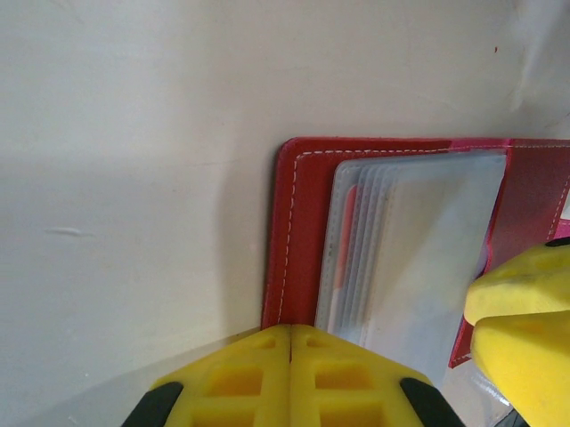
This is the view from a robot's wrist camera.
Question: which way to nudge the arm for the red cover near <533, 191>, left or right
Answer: Right, that's it.

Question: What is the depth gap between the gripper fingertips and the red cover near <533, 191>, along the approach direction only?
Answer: Estimated 70 millimetres.

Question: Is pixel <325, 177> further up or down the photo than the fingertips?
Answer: In the photo, pixel <325, 177> appears further up.

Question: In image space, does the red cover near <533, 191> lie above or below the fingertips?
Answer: In the photo, the red cover near <533, 191> is above the fingertips.

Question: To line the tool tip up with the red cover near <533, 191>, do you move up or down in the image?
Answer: Move up in the image.

